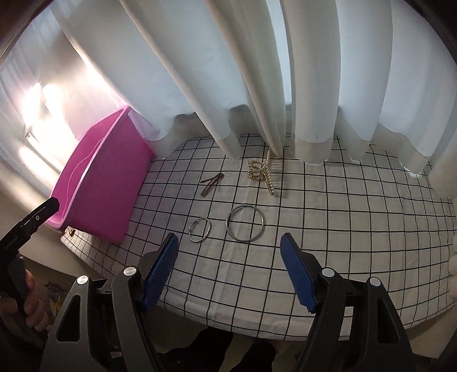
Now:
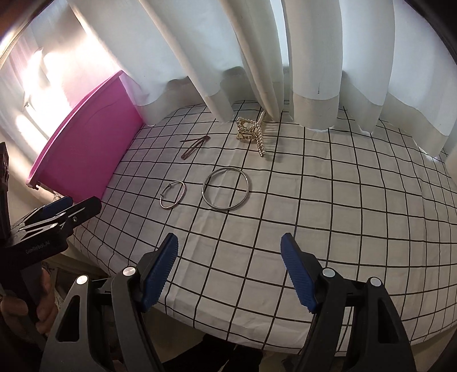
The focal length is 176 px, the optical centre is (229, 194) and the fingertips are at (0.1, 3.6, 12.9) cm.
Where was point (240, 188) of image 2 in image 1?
[256, 222]
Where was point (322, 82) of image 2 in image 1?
[320, 129]
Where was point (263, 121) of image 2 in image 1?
[269, 159]
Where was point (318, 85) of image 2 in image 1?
[317, 132]
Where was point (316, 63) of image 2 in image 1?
[317, 115]
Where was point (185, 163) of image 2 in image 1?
[205, 201]
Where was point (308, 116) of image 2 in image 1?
[308, 155]
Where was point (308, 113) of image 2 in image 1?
[307, 153]
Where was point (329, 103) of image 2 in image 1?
[325, 143]
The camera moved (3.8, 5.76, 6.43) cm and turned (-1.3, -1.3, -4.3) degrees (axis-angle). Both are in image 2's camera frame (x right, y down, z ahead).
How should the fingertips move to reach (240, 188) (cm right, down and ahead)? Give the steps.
Match in image 1: (256, 222)
Lens distortion: small
Without the rotation = (256, 222) rotated by (1.3, 1.3, 4.3) degrees = (258, 220)
Disparity in y = 220 - 188 = 32 px
Pixels from centre = 220 - 194 = 26 px
Depth = (focal length * move down - pixels from centre * move ahead) / disparity = (176 * 5.76 - 26 * 6.43) / 32 = (1013.76 - 167.18) / 32 = 846.58 / 32 = 26.5 cm
Right of the camera = (x - centre x) * depth / focal length = (240 - 229) * 26.5 / 176 = 1.7 cm
Down from the camera = (y - centre y) * depth / focal length = (188 - 194) * 26.5 / 176 = -0.9 cm
From the fingertips = (right, down, depth) - fingertips = (1.7, -0.9, 26.5) - (0.1, 3.6, 12.9) = (1.6, -4.5, 13.6) cm
Would closing now pinch that exact spot? no
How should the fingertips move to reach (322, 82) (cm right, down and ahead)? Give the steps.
Match in image 1: (320, 129)
Lens distortion: too large to triangulate
Estimated depth ≈ 19.4 cm
Right of the camera ≈ 13.6 cm
Down from the camera ≈ -16.5 cm
From the fingertips = (right, down, depth) - fingertips = (13.6, -16.5, 19.4) - (0.1, 3.6, 12.9) = (13.5, -20.1, 6.5) cm
Would closing now pinch that exact spot? no
